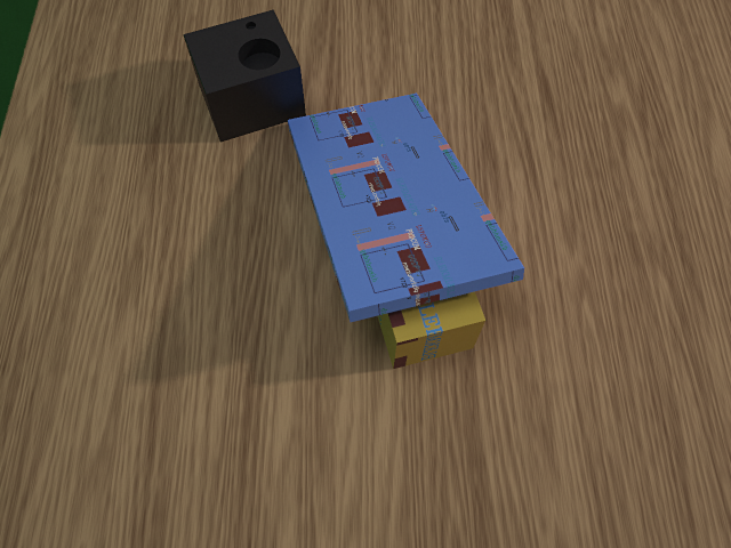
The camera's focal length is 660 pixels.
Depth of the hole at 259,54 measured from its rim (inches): 0.5 in
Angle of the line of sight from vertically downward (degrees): 26 deg
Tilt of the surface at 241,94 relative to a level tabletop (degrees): 90 deg
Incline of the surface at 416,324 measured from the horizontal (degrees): 0 deg
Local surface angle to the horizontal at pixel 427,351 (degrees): 90 deg
